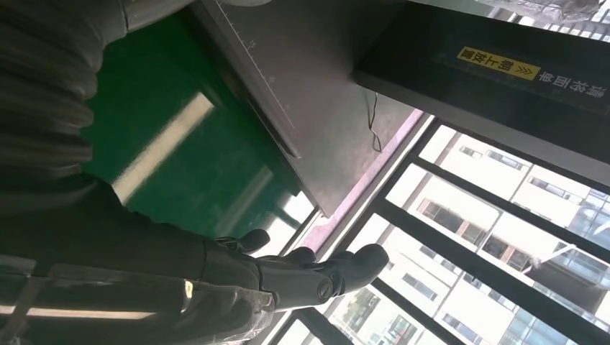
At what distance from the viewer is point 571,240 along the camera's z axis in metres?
1.759

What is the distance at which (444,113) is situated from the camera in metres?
0.313

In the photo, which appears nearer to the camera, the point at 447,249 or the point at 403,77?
the point at 403,77

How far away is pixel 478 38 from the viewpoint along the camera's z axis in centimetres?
32.2

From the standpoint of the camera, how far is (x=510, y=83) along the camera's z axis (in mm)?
291

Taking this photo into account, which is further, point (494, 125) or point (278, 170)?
point (278, 170)

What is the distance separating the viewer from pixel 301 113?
1.090 ft

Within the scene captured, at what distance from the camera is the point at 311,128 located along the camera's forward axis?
14.21 inches

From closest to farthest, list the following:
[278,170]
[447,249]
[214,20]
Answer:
[214,20] < [278,170] < [447,249]

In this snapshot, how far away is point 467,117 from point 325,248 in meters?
1.557

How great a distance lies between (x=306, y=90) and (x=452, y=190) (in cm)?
202.3

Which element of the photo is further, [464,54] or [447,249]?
[447,249]

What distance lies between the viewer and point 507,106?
282mm

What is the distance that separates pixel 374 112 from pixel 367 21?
0.598 feet

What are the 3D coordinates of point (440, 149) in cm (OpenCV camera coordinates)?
(97.7, -19.3, 221.7)

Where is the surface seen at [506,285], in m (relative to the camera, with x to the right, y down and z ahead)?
(1.085, 0.585, 1.646)

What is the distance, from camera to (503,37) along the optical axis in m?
0.313

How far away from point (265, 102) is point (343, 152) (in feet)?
0.760

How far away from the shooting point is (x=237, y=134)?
34.6cm

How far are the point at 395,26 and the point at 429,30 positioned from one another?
0.135ft

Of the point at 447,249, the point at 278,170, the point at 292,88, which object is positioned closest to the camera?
the point at 292,88

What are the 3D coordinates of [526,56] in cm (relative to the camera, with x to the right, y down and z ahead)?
(21.4, -11.6, 29.6)
